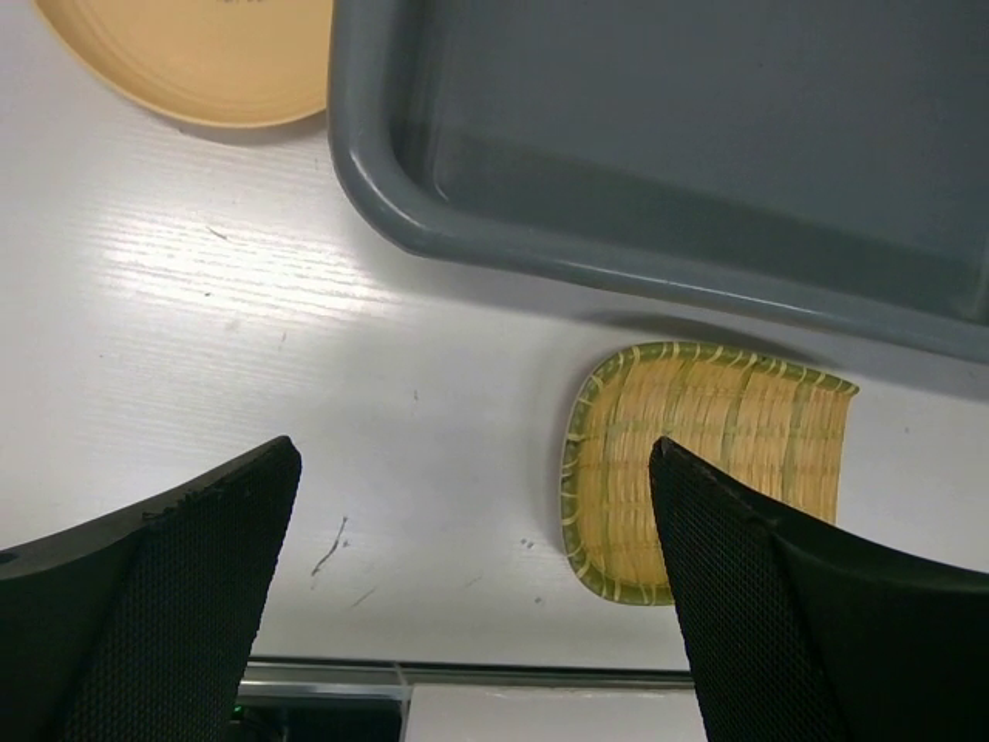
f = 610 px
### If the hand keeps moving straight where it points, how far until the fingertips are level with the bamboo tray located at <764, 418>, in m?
It's 0.156 m.

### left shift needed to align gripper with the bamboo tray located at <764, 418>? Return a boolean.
false

